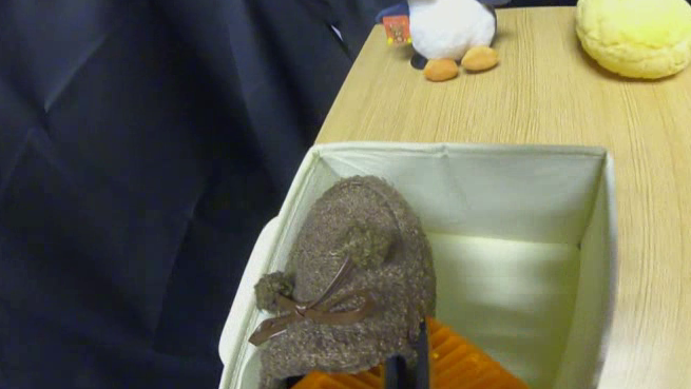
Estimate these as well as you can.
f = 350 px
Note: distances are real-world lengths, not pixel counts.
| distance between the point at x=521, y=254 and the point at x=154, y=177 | 68 cm |
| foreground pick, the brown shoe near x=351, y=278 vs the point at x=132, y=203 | The brown shoe near x=351, y=278 |
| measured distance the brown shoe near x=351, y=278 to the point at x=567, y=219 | 18 cm |
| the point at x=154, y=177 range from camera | 65 cm |
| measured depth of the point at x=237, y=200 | 83 cm |
